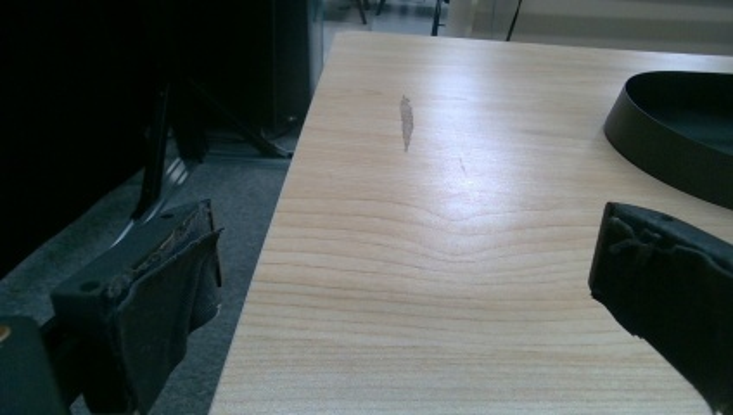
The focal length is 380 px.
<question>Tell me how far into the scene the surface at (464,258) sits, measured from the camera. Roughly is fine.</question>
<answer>approx. 17 centimeters</answer>
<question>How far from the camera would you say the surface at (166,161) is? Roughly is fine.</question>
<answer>approx. 109 centimeters</answer>
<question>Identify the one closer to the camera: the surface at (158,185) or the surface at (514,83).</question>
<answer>the surface at (514,83)</answer>
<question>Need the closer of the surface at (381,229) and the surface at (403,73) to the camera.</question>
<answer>the surface at (381,229)</answer>
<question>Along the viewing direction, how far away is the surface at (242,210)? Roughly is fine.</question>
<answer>approx. 101 centimeters</answer>
